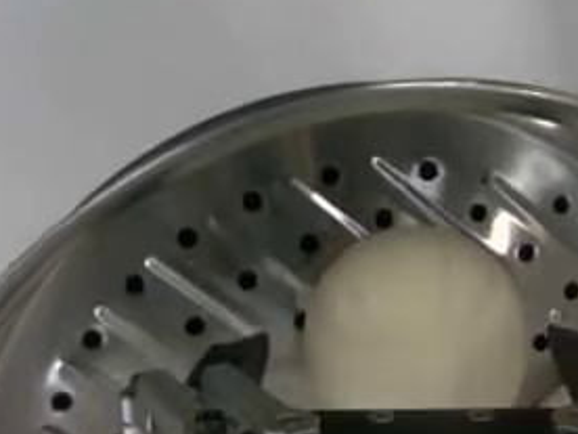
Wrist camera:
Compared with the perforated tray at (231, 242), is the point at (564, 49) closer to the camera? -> no
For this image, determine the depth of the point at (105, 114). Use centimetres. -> 37.4 centimetres
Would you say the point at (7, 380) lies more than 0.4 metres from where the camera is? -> no
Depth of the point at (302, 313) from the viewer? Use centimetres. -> 24.4 centimetres
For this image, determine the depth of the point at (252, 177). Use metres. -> 0.231 metres
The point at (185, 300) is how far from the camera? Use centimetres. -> 23.9 centimetres
